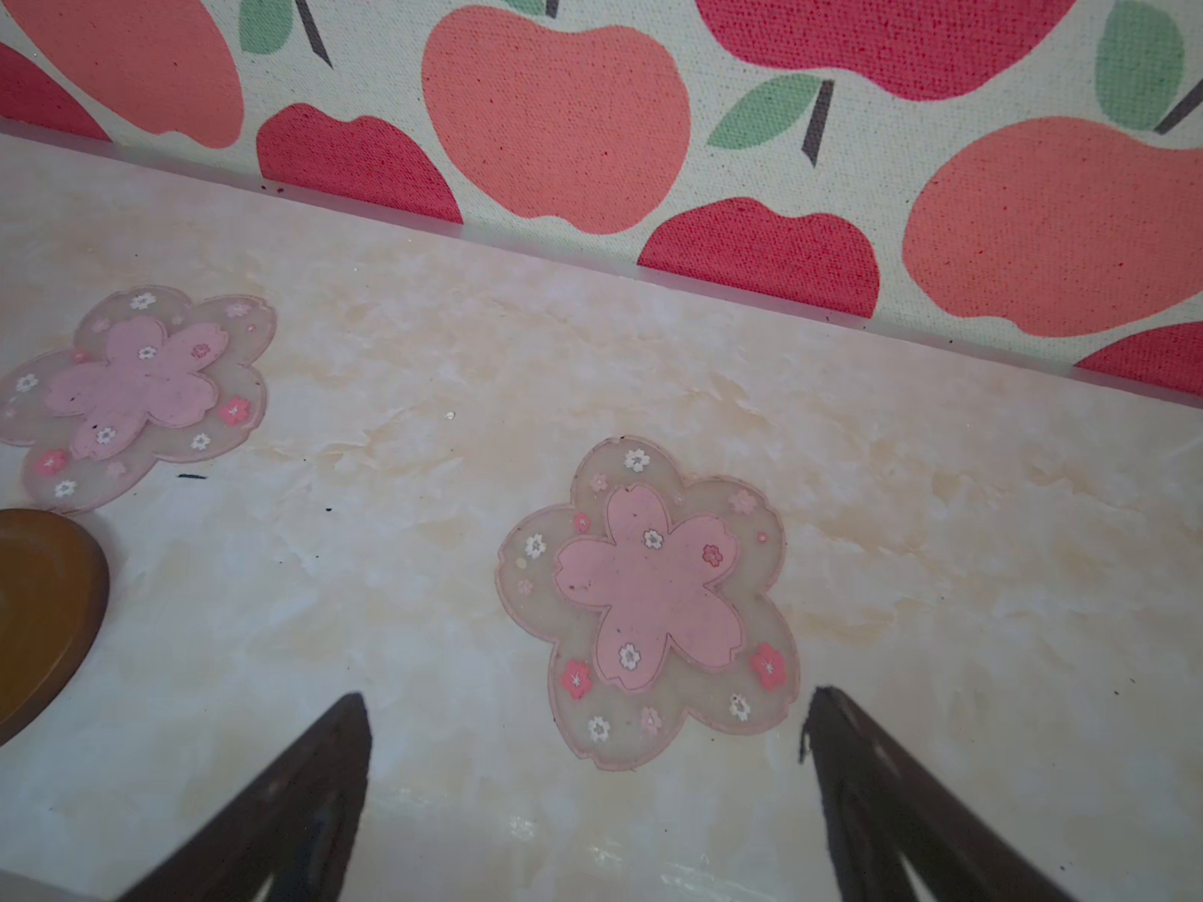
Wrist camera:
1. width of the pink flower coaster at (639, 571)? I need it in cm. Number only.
14.0
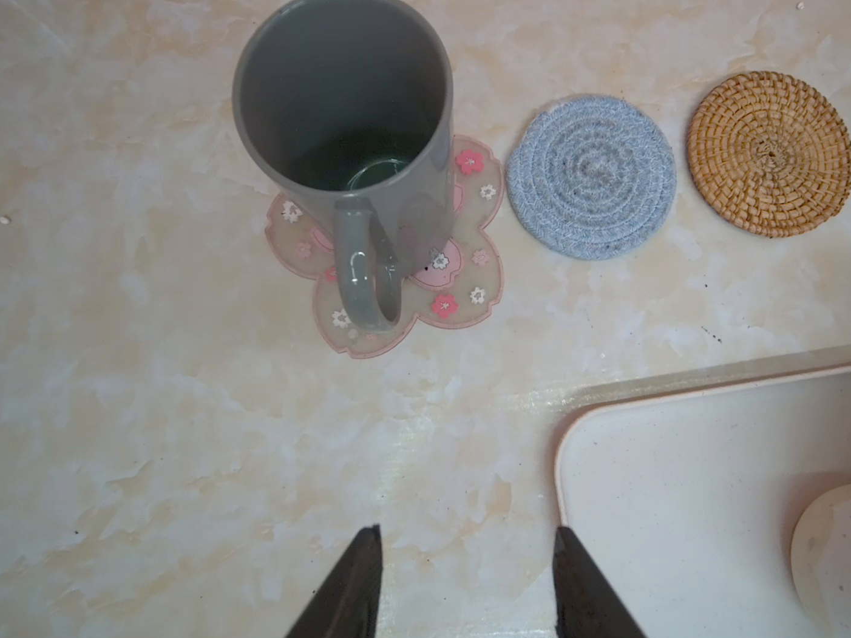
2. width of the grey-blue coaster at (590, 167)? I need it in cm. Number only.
10.3
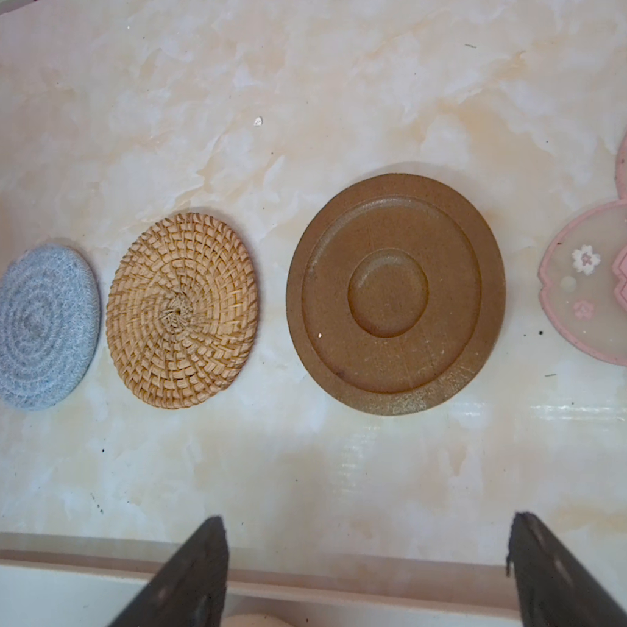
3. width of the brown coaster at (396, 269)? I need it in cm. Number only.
10.7
